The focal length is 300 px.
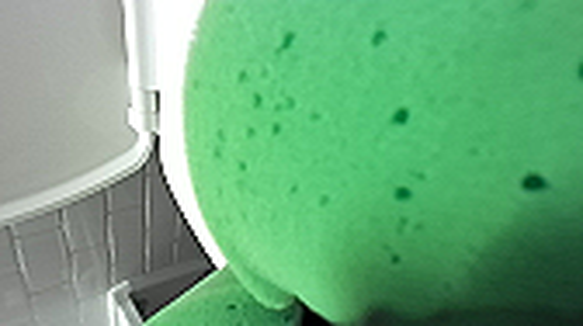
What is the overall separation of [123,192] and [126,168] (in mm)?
428

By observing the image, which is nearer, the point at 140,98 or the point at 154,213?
the point at 140,98

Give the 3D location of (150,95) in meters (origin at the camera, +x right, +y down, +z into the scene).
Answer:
(-0.121, -0.064, 0.276)

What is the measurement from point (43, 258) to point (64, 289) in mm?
115

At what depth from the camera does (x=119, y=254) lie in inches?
29.29

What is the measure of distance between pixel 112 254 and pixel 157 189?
0.646ft

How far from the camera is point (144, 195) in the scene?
70.6 centimetres

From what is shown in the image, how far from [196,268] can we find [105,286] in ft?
0.794

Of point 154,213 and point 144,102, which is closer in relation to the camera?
point 144,102

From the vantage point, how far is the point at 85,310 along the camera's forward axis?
2.498ft

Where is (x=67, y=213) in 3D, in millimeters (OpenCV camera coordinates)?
(-435, 96, 608)

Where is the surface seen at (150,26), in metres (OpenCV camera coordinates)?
(-0.111, -0.118, 0.253)

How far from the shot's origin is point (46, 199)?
27.1 cm

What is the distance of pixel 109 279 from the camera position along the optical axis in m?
0.761

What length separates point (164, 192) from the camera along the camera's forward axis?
736 millimetres

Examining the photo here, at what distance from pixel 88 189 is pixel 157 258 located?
2.043 ft

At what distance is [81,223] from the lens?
639mm

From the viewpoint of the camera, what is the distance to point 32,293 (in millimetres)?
645

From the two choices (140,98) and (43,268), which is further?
(43,268)

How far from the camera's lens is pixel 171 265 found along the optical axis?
88.7cm

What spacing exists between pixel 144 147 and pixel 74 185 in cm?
7.0
